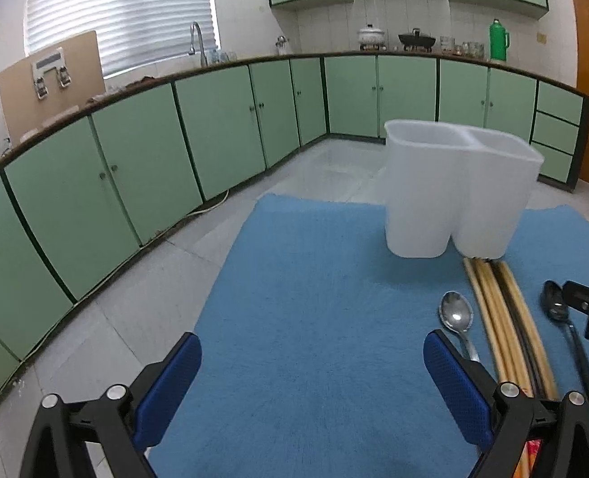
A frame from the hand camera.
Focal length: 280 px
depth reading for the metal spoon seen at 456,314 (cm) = 19.4
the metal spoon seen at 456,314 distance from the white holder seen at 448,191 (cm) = 10.4
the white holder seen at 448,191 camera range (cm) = 19.9
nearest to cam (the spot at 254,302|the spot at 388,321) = spot at 388,321
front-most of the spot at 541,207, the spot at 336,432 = spot at 336,432
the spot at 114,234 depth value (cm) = 106.4
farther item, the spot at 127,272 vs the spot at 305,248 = spot at 127,272
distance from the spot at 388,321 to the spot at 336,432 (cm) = 9.9
